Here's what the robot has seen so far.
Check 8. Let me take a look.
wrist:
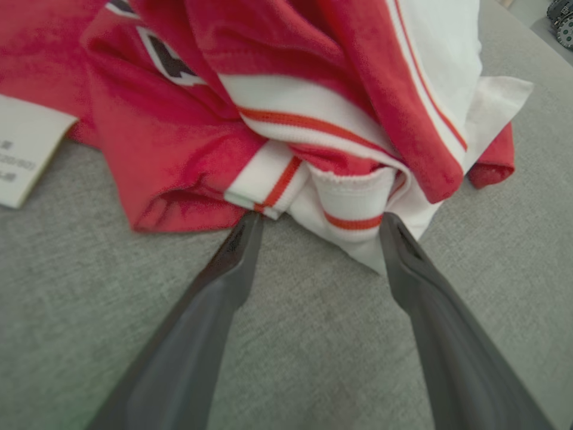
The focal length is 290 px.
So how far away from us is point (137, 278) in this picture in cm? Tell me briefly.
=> I'd say 8.7 centimeters.
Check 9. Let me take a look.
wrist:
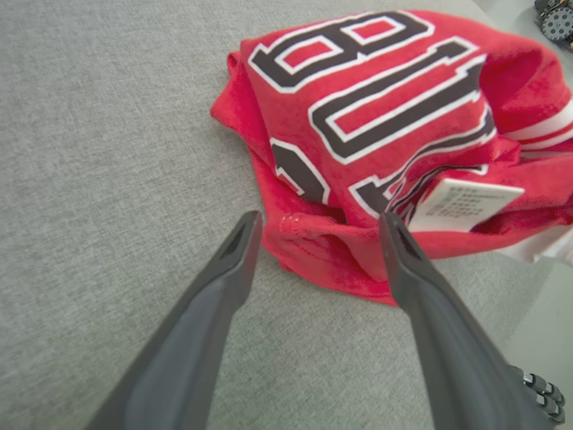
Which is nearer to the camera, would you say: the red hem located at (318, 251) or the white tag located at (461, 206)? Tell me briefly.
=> That's the white tag.
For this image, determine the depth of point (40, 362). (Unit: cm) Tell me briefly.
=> It's about 10.3 centimeters away.
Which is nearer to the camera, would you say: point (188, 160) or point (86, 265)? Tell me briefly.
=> The nearer one is point (86, 265).
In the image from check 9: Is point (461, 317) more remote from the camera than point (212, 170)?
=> No
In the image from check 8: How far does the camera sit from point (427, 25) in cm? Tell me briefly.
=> Around 9.4 centimeters.
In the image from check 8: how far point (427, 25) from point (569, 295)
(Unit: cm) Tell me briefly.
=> I'd say 16.3 centimeters.
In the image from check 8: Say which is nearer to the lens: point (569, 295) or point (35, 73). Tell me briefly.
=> Point (35, 73) sits closer.
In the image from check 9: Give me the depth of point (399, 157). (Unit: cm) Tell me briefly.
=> It's 9.7 centimeters away.
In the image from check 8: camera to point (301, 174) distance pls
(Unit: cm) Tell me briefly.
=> Depth: 9.0 centimeters.
